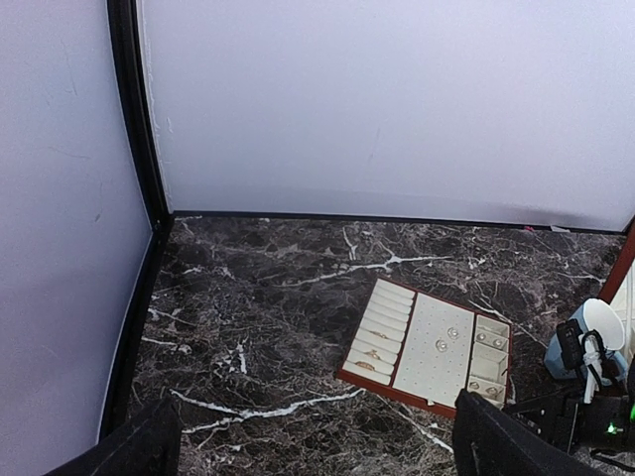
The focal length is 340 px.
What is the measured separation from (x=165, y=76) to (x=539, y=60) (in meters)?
0.56

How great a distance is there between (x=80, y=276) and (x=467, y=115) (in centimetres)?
58.1

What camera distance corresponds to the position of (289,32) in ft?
1.26

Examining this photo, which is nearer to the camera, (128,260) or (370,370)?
(370,370)

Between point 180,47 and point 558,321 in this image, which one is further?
point 558,321

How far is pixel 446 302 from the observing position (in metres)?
0.44

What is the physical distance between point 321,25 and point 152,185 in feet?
1.15

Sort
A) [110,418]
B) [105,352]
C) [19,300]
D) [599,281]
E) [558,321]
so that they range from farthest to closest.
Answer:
[599,281], [558,321], [105,352], [110,418], [19,300]

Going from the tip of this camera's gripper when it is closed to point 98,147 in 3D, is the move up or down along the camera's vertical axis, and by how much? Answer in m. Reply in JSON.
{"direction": "up", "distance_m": 0.168}

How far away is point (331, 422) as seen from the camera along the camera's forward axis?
33.3 cm

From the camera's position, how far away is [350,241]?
0.53 m

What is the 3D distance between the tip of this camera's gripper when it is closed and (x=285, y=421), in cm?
27.8

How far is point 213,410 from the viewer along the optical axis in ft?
1.08

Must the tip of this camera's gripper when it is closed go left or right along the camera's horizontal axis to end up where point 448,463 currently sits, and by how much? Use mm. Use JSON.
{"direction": "right", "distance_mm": 151}

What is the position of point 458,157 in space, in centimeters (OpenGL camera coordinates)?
(25.2, 13.9, -52.6)

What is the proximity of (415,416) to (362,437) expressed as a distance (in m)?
0.07

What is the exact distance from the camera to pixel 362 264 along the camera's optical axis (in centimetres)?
50.2

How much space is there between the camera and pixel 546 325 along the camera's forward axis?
44.0 cm

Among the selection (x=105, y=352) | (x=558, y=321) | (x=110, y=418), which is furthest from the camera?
(x=558, y=321)

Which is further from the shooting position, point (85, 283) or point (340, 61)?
point (340, 61)

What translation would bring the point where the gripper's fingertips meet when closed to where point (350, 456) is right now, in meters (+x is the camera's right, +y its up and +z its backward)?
(0.041, -0.174, -0.214)

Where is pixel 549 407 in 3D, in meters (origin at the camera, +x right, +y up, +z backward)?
(0.246, -0.171, -0.259)

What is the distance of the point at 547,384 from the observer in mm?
369

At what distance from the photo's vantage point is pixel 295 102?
45.5cm

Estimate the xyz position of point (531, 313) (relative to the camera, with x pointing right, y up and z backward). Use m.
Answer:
(0.354, -0.119, -0.455)

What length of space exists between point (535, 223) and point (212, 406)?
28.20 inches

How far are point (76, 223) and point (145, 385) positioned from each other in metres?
0.20
